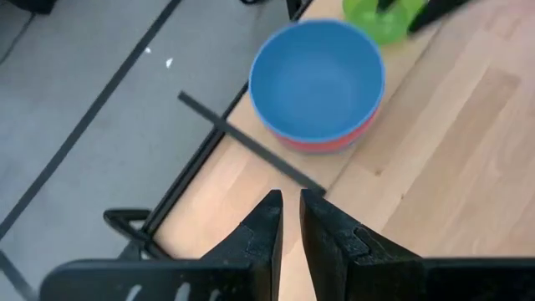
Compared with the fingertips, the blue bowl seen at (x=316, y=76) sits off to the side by 5 centimetres to the right.
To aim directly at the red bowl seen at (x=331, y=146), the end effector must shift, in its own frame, down.
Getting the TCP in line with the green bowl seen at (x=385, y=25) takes 17 centimetres to the right and 10 centimetres up.
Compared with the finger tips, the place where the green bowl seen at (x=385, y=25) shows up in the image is higher.
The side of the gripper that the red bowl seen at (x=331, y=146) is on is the right.
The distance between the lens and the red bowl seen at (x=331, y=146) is 30 centimetres.
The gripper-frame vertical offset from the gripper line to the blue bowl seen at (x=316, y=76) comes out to 3 centimetres up.
